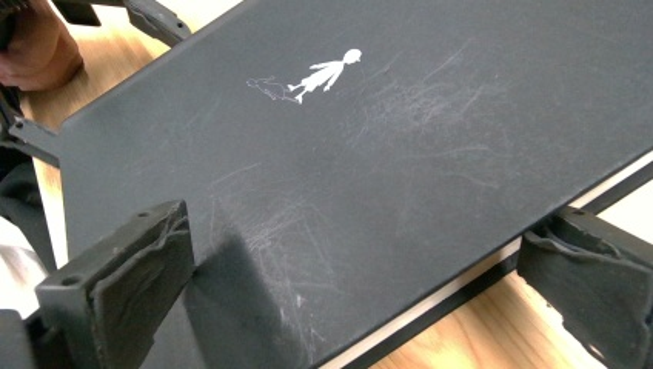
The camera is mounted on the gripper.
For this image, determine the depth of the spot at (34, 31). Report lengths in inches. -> 7.8 inches
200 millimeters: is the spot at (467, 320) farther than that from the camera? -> no
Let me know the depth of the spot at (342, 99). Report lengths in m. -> 0.107 meters
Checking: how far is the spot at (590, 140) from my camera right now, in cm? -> 7.9 centimeters
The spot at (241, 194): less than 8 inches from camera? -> yes
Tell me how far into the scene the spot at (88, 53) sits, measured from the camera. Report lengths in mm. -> 247 millimeters
